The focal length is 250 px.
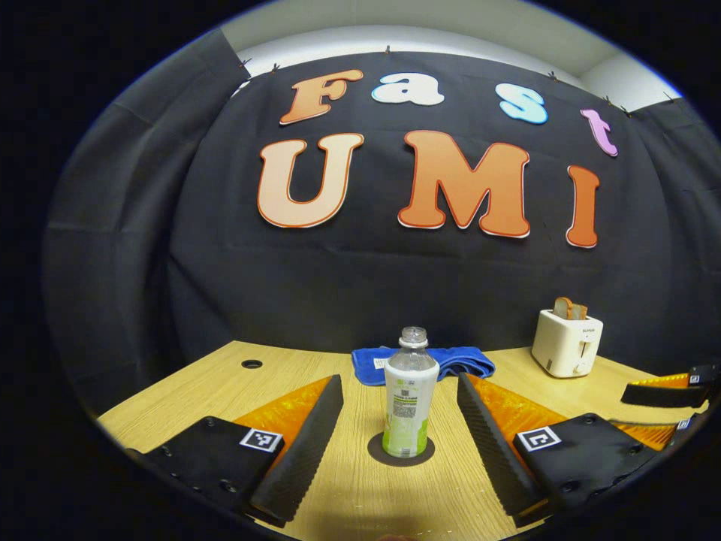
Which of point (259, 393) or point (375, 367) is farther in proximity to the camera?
point (375, 367)

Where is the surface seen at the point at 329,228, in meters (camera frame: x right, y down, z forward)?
(-0.080, -0.121, 0.594)

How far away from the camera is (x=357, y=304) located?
60.4 cm

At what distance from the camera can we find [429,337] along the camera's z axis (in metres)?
0.603

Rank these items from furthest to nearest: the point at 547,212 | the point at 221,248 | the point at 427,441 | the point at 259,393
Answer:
the point at 221,248
the point at 547,212
the point at 259,393
the point at 427,441

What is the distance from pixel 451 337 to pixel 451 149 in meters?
0.588

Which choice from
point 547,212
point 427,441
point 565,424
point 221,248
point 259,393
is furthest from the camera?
point 221,248

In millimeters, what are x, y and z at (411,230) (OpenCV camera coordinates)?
(120, -111, 562)

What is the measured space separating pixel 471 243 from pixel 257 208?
0.590 m

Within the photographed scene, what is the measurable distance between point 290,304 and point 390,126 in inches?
25.19

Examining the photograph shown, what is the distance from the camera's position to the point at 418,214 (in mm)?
555

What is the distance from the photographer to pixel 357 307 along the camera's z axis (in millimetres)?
605

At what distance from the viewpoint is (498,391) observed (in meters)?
0.104

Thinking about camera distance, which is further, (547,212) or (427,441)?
(547,212)

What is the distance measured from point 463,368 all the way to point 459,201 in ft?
1.506

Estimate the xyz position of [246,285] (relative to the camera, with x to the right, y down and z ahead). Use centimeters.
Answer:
(-33.2, 4.6, 64.1)

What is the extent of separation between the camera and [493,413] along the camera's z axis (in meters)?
0.085

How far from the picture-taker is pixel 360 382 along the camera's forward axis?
47.6 cm

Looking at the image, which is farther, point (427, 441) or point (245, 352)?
point (245, 352)

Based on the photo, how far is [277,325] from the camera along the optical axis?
643 mm

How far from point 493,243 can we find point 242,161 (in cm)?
82.3

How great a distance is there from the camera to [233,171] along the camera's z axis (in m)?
0.661

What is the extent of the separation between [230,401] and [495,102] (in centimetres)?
117.4
